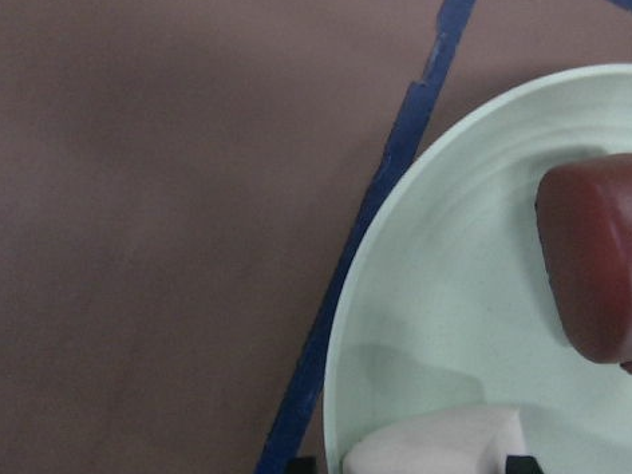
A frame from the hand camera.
Question: Given 27 centimetres, is the surface at (343, 113) nearer the camera than that? Write 1 for yes and 0 for no.
Answer: 1

Question: Taking depth into account, what's the distance between the surface at (58, 335) and the surface at (245, 285), in centimetres? Roughly is fine.
Answer: 5 centimetres

Question: Report the depth value at the surface at (351, 32). Give it in centimetres. Roughly is fine.
Answer: 20 centimetres

Question: Give the depth of the surface at (15, 267) relative to the camera. Give it in centimetres. Roughly is fine.
Answer: 18 centimetres

